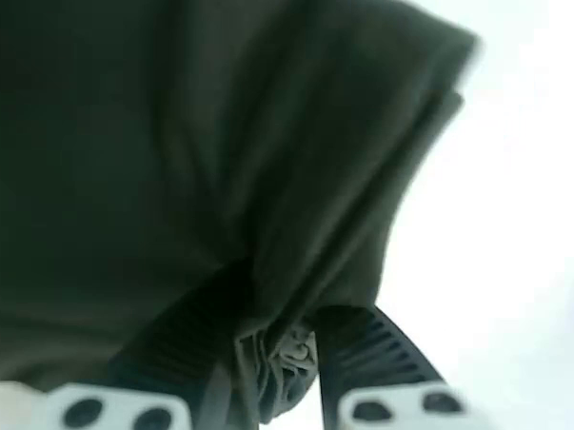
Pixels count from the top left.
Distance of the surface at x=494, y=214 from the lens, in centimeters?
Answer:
13.4
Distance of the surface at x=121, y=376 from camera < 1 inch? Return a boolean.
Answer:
False
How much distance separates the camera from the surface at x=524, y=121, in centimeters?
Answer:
11.9
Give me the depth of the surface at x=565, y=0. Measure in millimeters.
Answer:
103
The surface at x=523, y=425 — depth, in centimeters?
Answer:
18.0
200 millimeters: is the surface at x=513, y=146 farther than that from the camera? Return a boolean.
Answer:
False
